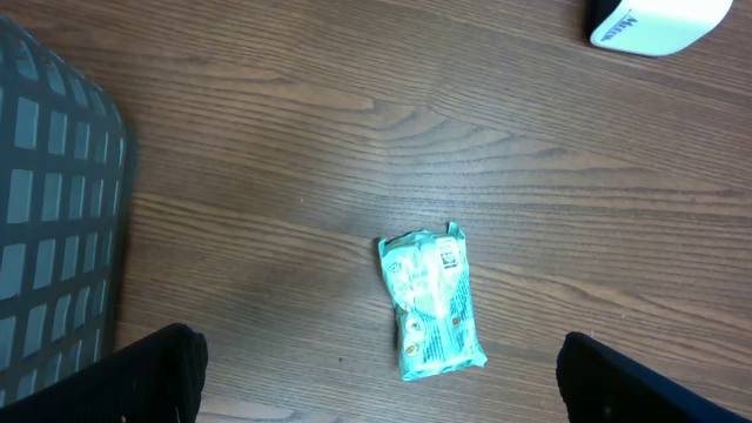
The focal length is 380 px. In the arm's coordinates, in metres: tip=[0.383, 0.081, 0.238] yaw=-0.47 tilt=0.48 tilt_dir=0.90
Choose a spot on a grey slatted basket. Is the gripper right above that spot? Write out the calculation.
Grey slatted basket: pixel (66, 136)
Going straight down, the gripper lands at: (347, 254)
Offset right in the picture ~ -0.162 m
Offset up in the picture ~ 0.077 m
Picture right, in the arm's axes = (cos(yaw), sin(yaw)) = (cos(-0.47), sin(-0.47)) = (0.892, -0.453)
Picture up, in the arm's axes = (-sin(yaw), cos(yaw)) = (0.453, 0.892)
Move = offset right * picture right + offset up * picture up = -0.162 * (0.892, -0.453) + 0.077 * (0.453, 0.892) = (-0.110, 0.142) m
Goal = tip + move = (0.383, 0.081) + (-0.110, 0.142) = (0.273, 0.223) m
Distance to move = sqrt((-0.110)**2 + 0.142**2) = 0.180 m
Lined up (within 0.02 m)? 0.180 >= 0.02, so no
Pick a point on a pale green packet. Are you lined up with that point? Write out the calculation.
Pale green packet: pixel (424, 256)
Going straight down, the gripper lands at: (347, 254)
Offset right in the picture ~ 0.063 m
Offset up in the picture ~ 0.000 m
Picture right, in the arm's axes = (cos(yaw), sin(yaw)) = (cos(-0.47), sin(-0.47)) = (0.892, -0.453)
Picture up, in the arm's axes = (-sin(yaw), cos(yaw)) = (0.453, 0.892)
Move = offset right * picture right + offset up * picture up = 0.063 * (0.892, -0.453) + 0.000 * (0.453, 0.892) = (0.056, -0.029) m
Goal = tip + move = (0.383, 0.081) + (0.056, -0.029) = (0.439, 0.052) m
Distance to move = sqrt(0.056**2 + (-0.029)**2) = 0.063 m
Lined up (within 0.02 m)? 0.063 >= 0.02, so no
